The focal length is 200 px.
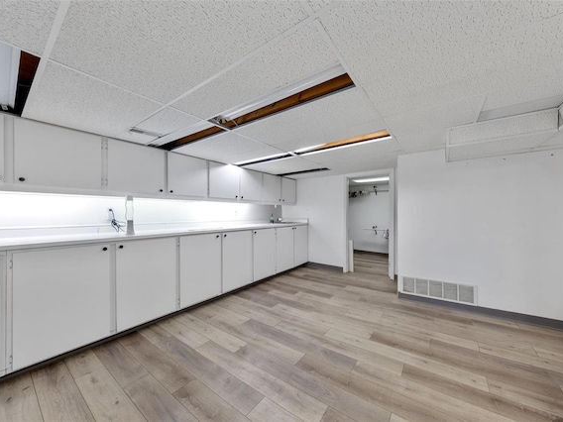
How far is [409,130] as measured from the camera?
2165mm

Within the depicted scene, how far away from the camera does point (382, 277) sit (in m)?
4.04

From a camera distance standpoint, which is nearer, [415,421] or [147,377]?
[415,421]

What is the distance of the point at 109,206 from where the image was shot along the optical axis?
256 cm

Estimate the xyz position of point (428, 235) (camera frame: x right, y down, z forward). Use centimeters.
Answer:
(211, 35, 292)

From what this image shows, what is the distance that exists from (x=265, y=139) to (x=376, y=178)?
378cm

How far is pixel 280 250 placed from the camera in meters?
4.12

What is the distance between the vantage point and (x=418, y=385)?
58.4 inches

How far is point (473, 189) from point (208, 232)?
3576 mm

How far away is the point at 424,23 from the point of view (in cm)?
94

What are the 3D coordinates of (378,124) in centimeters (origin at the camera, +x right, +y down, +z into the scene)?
(97, -87, 203)

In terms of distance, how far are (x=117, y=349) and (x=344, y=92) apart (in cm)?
298

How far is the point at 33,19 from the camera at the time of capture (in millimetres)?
916

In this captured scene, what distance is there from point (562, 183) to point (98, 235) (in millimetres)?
5082

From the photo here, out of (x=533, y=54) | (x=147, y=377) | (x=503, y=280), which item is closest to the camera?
(x=533, y=54)

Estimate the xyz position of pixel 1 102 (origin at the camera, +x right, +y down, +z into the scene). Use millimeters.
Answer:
(-2309, -896, 1691)

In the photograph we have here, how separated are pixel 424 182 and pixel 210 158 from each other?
127 inches

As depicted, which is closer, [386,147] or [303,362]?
[303,362]

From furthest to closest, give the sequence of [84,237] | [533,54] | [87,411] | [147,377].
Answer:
1. [84,237]
2. [147,377]
3. [87,411]
4. [533,54]

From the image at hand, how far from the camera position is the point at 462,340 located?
6.64ft

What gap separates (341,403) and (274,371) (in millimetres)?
542

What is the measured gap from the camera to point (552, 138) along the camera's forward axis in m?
1.93

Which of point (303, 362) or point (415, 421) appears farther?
point (303, 362)
